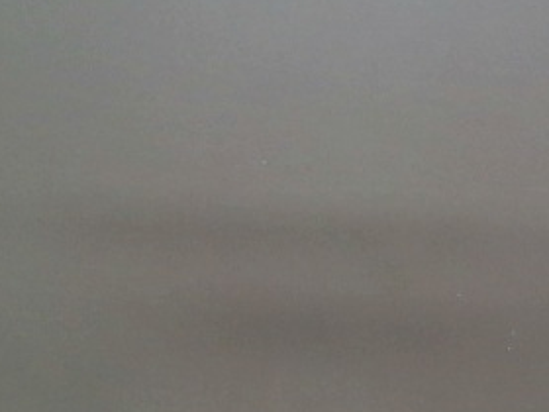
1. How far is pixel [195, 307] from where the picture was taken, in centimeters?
68.7
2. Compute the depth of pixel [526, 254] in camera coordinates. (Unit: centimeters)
64.6
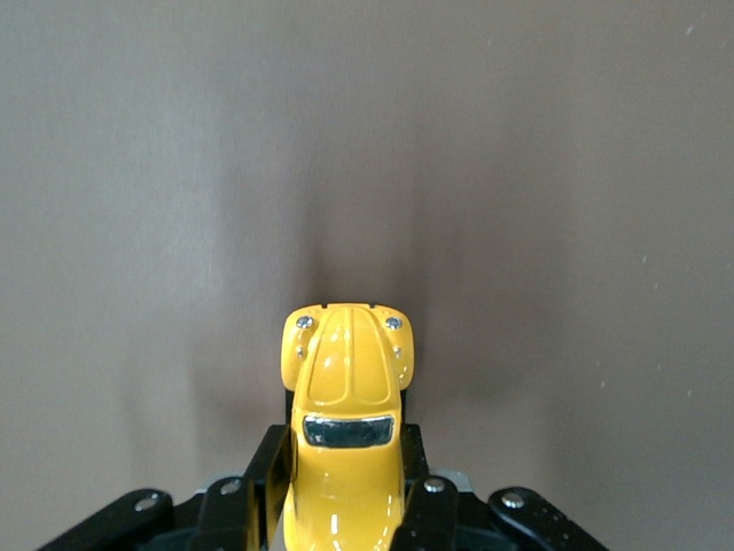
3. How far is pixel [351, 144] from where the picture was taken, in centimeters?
16.4
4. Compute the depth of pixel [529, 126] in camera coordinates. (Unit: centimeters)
17.1
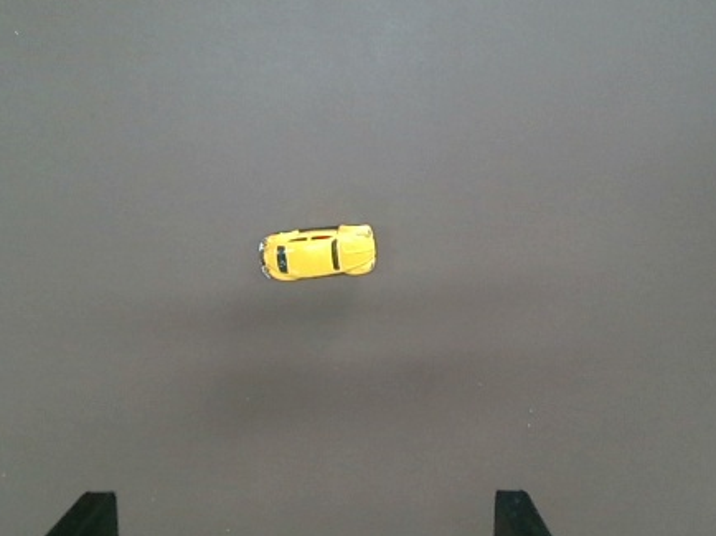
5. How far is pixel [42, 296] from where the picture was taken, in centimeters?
62.9
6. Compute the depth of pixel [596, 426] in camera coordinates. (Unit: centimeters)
66.5
